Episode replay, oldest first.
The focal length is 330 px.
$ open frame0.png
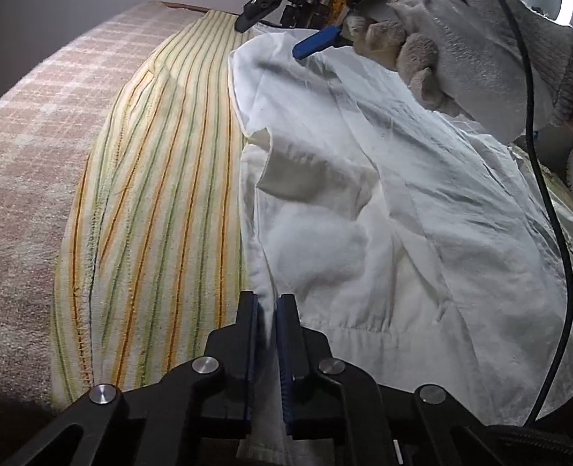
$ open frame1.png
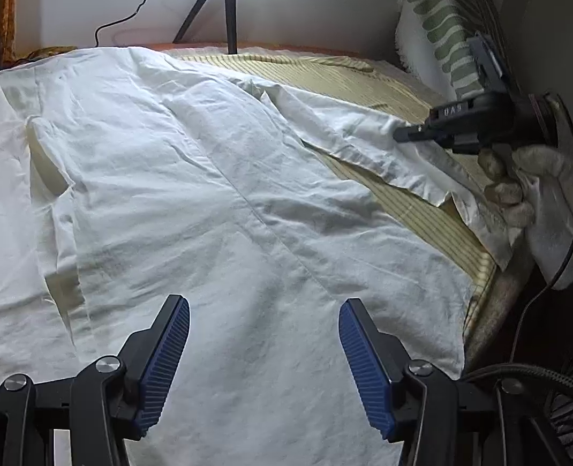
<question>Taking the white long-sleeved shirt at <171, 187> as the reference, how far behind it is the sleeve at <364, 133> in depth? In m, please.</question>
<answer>0.133 metres</answer>
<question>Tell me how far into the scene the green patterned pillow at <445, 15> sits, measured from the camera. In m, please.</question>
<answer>0.650 metres</answer>
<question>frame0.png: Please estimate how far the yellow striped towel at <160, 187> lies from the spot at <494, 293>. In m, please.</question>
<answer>0.222 metres</answer>
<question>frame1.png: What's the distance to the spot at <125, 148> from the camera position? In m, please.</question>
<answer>0.241 metres</answer>
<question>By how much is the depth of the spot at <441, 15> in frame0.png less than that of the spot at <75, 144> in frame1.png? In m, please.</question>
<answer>0.094 metres</answer>
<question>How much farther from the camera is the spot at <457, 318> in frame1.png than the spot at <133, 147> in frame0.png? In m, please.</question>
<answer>0.041 metres</answer>
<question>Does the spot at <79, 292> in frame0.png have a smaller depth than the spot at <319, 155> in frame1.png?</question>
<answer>yep</answer>
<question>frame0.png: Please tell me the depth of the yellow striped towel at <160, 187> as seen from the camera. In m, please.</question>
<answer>0.158 metres</answer>
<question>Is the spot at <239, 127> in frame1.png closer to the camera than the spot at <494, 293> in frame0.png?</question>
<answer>nope</answer>
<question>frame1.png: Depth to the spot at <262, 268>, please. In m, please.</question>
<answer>0.199 metres</answer>
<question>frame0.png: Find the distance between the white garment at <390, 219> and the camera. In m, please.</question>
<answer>0.182 metres</answer>
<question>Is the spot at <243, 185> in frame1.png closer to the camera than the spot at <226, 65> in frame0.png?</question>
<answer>yep</answer>
